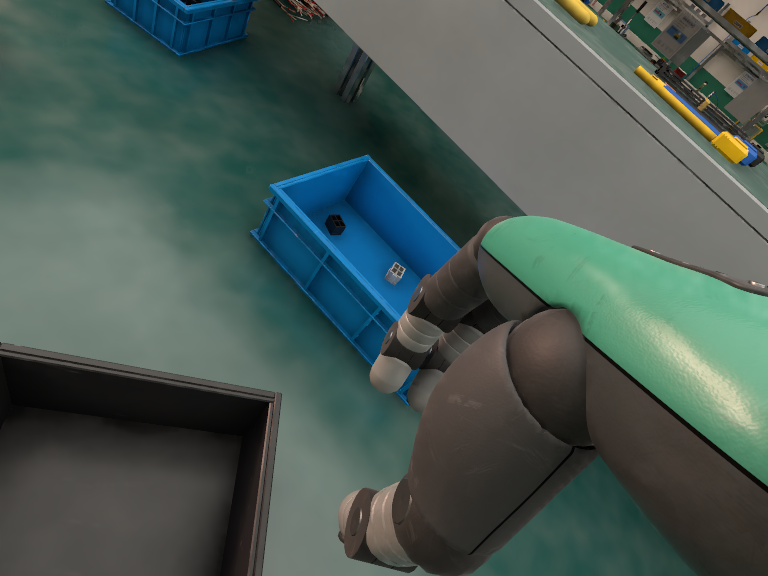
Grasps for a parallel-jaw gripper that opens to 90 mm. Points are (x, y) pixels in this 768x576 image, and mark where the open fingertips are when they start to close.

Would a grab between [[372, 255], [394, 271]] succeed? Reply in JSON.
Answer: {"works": false, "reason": "finger_hits_object"}

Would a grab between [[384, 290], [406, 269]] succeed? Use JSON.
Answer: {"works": false, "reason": "blocked"}

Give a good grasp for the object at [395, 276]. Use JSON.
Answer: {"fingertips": [[381, 268], [403, 284]]}

